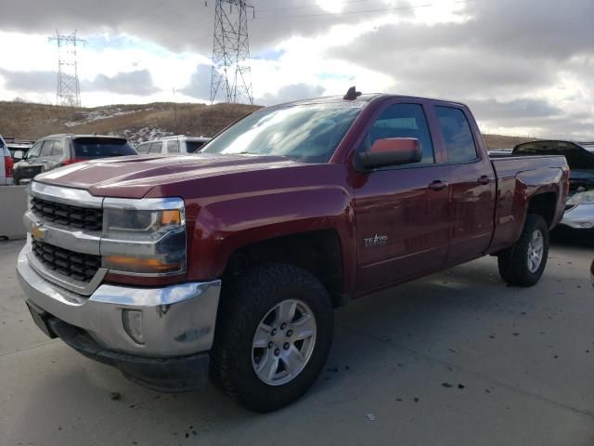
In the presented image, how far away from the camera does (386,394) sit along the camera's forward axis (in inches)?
127

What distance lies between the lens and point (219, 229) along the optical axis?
2.60 metres

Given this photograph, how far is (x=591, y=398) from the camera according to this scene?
3199 millimetres

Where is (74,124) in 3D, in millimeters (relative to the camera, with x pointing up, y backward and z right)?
(11156, -57469, -25088)

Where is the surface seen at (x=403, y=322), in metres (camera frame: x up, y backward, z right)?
(-0.89, -4.55, 0.95)

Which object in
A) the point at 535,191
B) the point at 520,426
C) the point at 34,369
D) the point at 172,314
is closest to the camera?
the point at 172,314

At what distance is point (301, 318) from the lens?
3119mm

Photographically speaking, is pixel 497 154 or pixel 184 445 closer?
pixel 184 445

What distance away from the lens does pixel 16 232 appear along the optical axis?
8.48 m

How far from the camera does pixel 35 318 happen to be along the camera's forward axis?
10.2 ft

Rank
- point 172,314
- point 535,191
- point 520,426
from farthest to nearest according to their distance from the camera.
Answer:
point 535,191, point 520,426, point 172,314

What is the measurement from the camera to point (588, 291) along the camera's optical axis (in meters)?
5.53

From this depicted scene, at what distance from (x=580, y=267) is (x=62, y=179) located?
6.39 m

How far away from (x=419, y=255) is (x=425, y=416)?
4.28 feet

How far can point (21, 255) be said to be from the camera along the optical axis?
11.2 feet

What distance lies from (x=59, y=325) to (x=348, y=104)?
248 centimetres

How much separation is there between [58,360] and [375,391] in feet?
7.43

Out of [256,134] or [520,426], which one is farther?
[256,134]

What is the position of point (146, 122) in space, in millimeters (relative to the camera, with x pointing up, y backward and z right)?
(10364, -52406, -15522)

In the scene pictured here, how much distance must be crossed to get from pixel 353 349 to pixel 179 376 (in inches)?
68.3

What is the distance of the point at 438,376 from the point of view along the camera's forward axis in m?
3.47

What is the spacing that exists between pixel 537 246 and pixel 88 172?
4892mm

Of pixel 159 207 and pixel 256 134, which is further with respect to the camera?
pixel 256 134
